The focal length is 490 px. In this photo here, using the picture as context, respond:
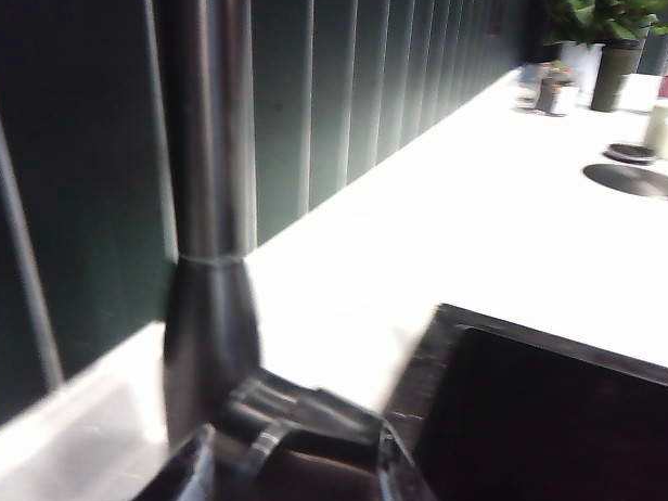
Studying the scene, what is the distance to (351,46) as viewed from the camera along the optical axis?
16.79 inches

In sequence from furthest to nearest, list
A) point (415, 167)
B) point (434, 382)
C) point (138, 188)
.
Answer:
point (415, 167) > point (434, 382) > point (138, 188)

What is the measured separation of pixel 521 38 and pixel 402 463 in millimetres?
1622

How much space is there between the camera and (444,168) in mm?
762

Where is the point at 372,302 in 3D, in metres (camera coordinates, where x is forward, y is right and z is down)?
(0.417, 0.033, 0.044)

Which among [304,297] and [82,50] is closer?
[82,50]

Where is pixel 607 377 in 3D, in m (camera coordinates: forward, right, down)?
(0.352, 0.197, 0.092)

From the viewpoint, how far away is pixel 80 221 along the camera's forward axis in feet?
0.724

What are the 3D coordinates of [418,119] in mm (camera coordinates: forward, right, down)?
(680, 117, -181)

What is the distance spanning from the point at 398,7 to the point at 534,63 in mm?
1398

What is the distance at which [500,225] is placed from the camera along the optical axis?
57.3 cm

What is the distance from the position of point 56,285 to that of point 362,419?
0.143 m

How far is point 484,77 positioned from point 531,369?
2.787 ft

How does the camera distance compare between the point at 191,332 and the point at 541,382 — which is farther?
the point at 541,382

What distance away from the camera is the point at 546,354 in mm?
366

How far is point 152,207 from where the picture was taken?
0.262 meters

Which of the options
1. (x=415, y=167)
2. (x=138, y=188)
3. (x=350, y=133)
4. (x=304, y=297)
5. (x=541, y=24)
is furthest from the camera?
(x=541, y=24)

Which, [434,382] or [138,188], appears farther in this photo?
[434,382]

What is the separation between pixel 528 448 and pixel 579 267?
19.2 cm

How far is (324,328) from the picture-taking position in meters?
0.382

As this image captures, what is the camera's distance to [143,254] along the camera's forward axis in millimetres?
265

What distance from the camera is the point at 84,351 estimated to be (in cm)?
24.0

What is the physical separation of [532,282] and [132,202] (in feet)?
1.184
